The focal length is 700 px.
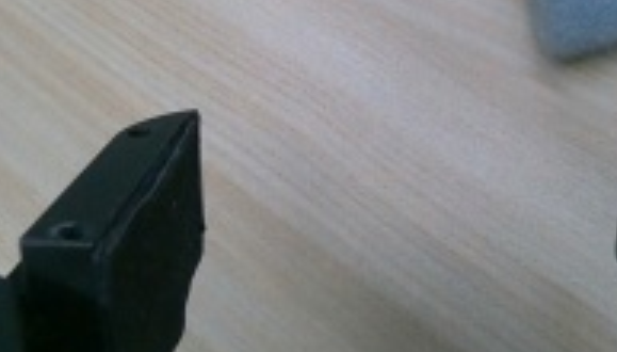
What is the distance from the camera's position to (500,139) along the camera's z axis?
142 mm

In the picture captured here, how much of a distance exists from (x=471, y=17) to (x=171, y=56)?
0.072 m

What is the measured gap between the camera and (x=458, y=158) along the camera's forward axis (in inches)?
5.62

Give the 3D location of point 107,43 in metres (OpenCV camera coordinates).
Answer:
(-0.050, -0.033, 0.172)

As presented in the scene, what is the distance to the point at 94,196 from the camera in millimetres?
77

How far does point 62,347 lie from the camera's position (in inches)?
2.75

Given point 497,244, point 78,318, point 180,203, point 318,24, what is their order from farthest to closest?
1. point 318,24
2. point 497,244
3. point 180,203
4. point 78,318

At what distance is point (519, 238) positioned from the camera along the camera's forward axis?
0.439ft

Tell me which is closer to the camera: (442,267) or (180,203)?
(180,203)

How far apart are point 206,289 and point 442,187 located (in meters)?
0.052

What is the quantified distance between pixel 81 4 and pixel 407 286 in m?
0.111

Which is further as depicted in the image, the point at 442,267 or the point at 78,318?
the point at 442,267

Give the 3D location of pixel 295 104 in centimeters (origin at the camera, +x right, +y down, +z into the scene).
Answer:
(-0.3, -1.6, 15.5)

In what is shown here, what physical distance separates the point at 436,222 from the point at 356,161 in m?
0.021

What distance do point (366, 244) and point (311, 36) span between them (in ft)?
0.171

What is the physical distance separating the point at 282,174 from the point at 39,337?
0.083 m

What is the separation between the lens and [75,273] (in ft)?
0.223

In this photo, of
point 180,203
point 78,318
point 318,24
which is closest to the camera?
point 78,318

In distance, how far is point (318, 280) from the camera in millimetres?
139

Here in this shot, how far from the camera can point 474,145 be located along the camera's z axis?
0.143 meters

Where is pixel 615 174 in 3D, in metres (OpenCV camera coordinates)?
(0.061, 0.000, 0.135)

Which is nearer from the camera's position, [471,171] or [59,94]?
[471,171]

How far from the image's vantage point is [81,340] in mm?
70
